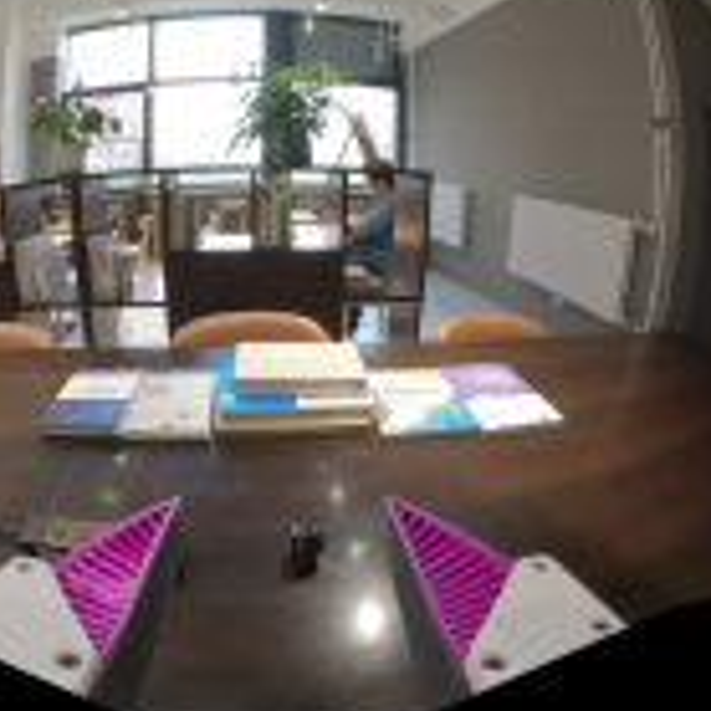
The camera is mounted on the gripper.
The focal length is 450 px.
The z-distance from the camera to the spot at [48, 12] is 3.613 m.
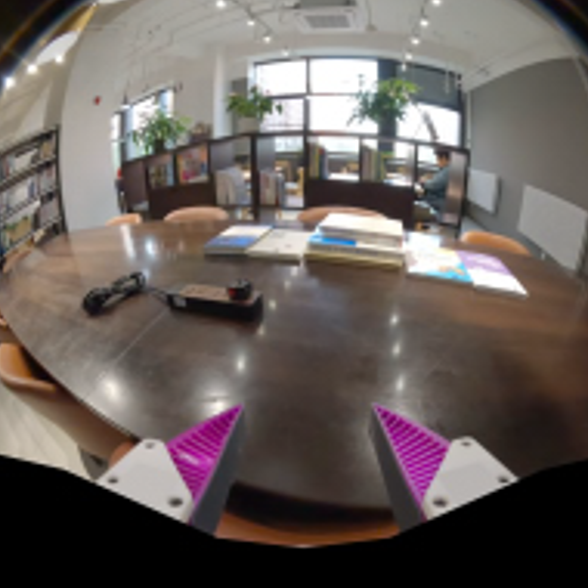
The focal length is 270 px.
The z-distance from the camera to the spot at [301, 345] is 0.448 m.
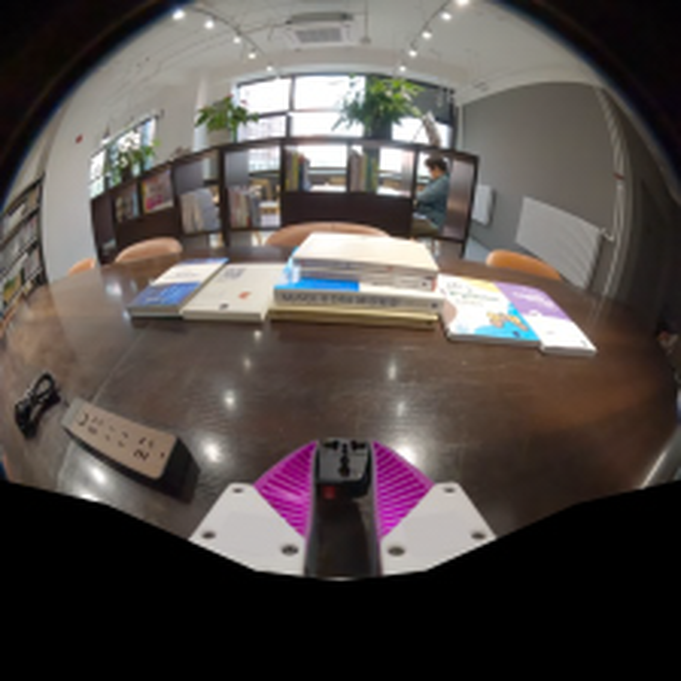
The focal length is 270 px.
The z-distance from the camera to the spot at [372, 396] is 0.299 m.
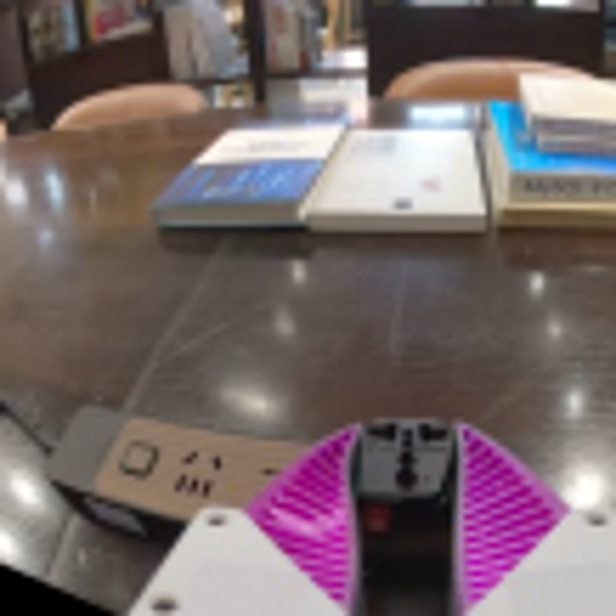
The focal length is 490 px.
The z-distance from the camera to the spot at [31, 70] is 1.782 m.
